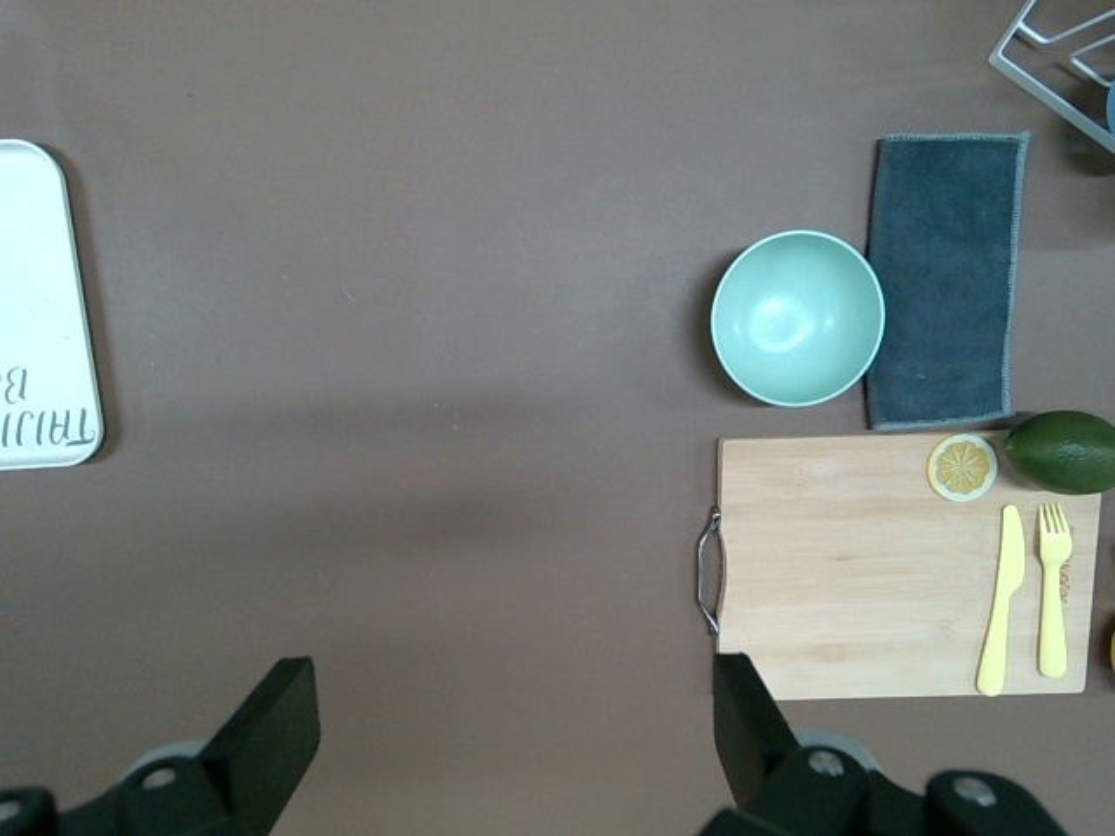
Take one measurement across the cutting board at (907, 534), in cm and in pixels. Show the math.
True size ≈ 23.6 cm
Edges: (906, 433), (910, 695)
Size in the image = √((910 - 906)² + (695 - 433)²) = 262 px
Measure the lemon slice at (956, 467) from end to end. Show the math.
True size ≈ 6.0 cm
Edges: (927, 467), (997, 467)
Size in the image = 997 - 927 = 70 px
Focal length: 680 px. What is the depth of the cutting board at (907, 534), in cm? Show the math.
Distance from the camera = focal length · true size / size in the image = 680 · 23.6 / 262 = 61.3 cm
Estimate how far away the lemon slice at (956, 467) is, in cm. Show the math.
Distance from the camera = focal length · true size / size in the image = 680 · 6.0 / 70 = 58.3 cm
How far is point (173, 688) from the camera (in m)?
0.61
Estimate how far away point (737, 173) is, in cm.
54.9
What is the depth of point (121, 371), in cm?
56.9
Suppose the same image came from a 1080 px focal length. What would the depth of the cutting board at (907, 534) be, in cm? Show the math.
Distance from the camera = focal length · true size / size in the image = 1080 · 23.6 / 262 = 97.3 cm
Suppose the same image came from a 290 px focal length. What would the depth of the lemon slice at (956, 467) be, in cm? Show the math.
Distance from the camera = focal length · true size / size in the image = 290 · 6.0 / 70 = 24.9 cm
